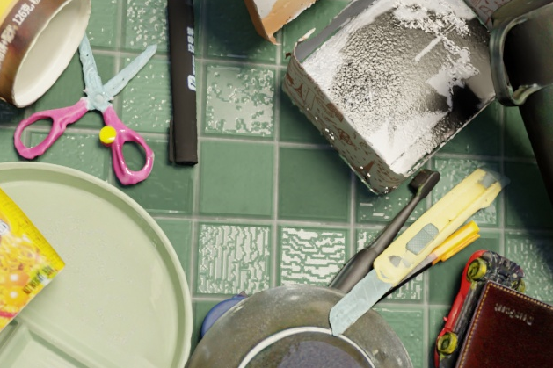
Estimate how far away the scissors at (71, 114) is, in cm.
60.4
